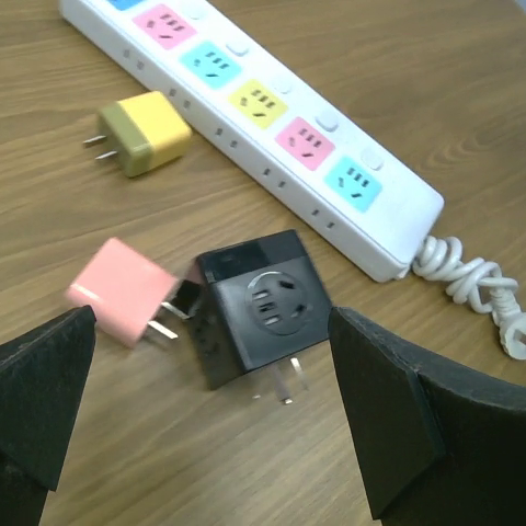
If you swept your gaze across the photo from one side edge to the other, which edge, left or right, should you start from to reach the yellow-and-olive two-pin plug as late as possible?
right
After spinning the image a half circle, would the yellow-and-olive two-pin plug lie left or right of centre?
right
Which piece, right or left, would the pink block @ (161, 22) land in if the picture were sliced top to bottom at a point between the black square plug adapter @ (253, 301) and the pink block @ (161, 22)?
left
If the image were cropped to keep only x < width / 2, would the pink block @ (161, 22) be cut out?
no
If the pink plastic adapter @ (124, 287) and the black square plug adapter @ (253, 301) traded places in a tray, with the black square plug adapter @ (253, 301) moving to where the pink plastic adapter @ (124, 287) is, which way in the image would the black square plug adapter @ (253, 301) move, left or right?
left
